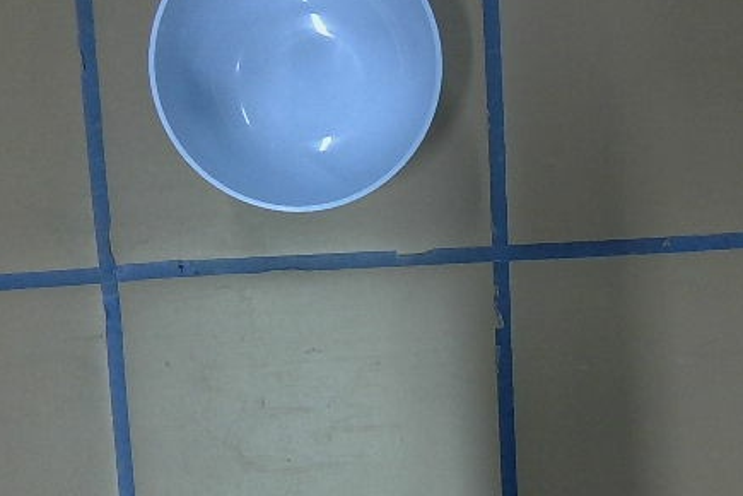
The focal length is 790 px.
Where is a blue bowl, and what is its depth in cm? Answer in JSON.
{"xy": [296, 62], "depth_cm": 46.4}
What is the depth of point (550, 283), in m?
0.491
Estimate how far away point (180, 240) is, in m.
0.485
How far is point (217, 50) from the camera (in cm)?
44.7
